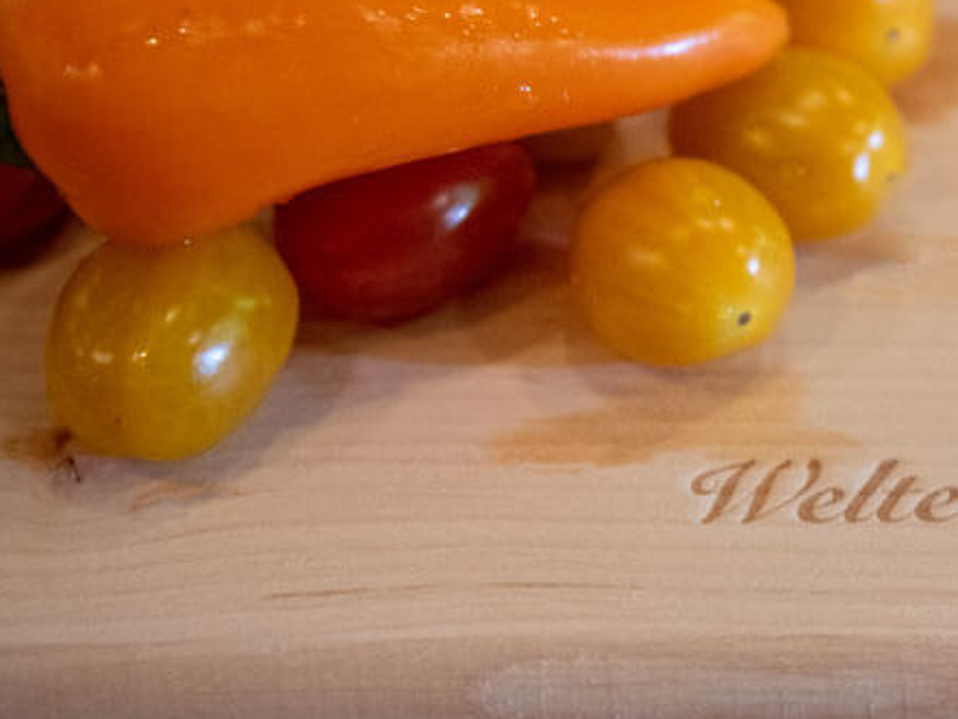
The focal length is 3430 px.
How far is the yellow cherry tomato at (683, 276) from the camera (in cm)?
39.2
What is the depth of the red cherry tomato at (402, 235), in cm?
39.5
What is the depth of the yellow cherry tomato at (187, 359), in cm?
37.9
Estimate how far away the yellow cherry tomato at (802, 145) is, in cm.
40.6
